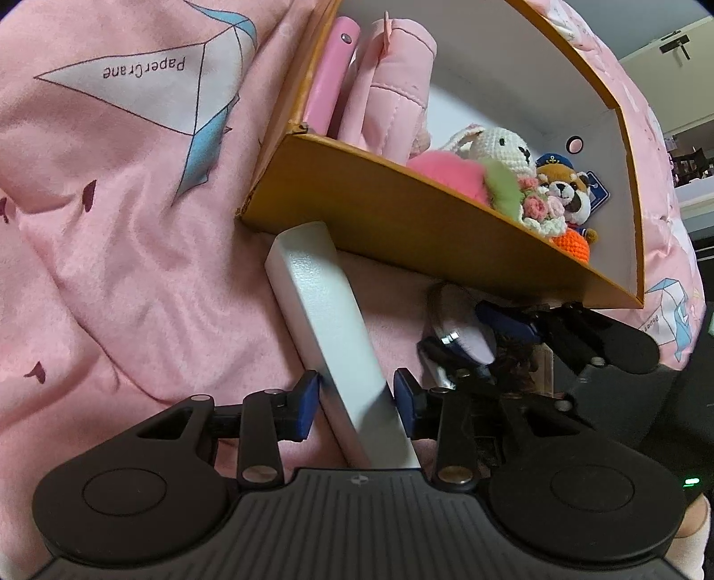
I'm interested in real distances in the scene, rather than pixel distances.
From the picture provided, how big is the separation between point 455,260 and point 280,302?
0.328 feet

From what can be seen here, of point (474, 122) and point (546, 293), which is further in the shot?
point (474, 122)

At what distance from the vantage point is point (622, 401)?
124 mm

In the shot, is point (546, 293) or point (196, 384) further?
point (546, 293)

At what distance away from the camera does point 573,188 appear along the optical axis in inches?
9.83

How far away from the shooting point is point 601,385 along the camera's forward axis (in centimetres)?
13.8

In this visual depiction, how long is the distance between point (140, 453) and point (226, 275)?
118mm

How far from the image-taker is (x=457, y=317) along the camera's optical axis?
0.220m

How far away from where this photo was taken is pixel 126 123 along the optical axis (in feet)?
0.363

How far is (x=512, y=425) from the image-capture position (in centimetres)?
7.6

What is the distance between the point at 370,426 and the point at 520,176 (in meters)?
0.200

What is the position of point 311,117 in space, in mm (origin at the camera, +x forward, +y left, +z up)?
(122, 19, 74)

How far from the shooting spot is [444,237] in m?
0.153

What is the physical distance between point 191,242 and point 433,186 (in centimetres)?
12.3

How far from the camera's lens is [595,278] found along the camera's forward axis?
0.169 m

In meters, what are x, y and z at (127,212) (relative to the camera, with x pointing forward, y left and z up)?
(0.127, 0.110, 0.041)

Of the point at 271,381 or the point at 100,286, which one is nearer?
the point at 100,286

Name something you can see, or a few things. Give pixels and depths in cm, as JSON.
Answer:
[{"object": "long white box", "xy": [328, 321], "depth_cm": 13.9}, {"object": "orange container", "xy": [402, 223], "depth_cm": 14.5}]
